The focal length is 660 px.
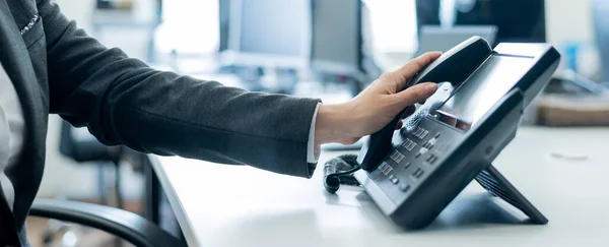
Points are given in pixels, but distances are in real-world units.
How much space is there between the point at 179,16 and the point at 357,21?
184cm

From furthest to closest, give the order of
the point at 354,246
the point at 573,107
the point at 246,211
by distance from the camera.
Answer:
the point at 573,107, the point at 246,211, the point at 354,246

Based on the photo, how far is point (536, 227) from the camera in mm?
639

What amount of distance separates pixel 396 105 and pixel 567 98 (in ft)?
3.88

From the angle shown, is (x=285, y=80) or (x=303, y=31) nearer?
(x=303, y=31)

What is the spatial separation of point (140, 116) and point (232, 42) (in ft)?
6.30

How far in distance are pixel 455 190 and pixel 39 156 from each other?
0.46 metres

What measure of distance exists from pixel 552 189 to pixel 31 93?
25.0 inches

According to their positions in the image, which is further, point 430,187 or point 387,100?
point 387,100

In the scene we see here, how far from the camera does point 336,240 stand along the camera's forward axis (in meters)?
0.60

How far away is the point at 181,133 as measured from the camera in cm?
81

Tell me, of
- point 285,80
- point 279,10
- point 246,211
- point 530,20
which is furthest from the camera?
point 285,80

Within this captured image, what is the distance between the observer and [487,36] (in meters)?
1.45

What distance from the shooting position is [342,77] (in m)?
2.58

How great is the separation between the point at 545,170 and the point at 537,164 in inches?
2.4

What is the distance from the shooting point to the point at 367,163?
29.8 inches

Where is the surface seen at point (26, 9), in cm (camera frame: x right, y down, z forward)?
(-34, -14, 81)

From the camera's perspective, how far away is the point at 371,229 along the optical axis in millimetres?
633

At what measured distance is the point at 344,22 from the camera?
1869 mm

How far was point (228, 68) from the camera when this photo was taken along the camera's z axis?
11.2ft

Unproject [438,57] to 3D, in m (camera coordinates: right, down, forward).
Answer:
(0.15, -0.07, 0.75)

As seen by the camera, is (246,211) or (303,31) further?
(303,31)

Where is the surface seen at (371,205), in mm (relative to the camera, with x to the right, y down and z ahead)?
(74, 90, 724)
